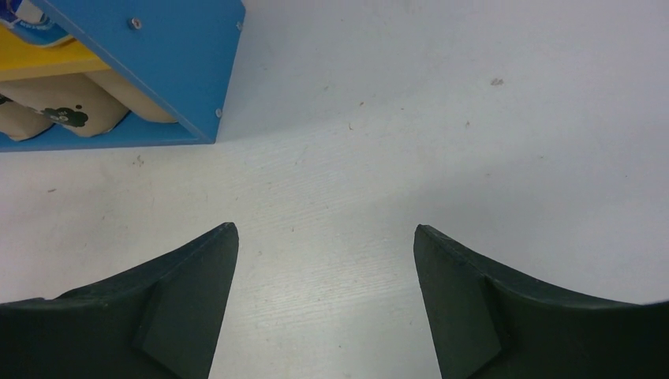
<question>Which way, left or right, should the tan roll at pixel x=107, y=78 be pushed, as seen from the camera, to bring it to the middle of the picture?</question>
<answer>Right.</answer>
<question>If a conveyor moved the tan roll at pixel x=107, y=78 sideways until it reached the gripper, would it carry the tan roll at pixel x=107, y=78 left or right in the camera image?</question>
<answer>Right.</answer>
